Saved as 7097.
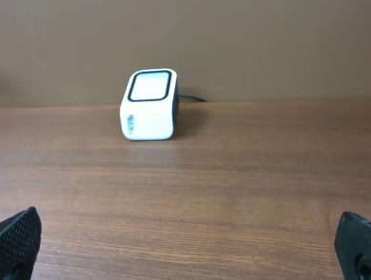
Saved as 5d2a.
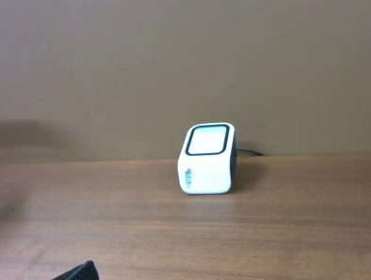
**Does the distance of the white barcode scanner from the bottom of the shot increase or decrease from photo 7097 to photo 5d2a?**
decrease

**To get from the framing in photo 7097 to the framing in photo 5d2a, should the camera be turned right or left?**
left

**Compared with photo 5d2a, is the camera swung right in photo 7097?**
yes

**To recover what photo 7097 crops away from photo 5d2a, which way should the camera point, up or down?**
up

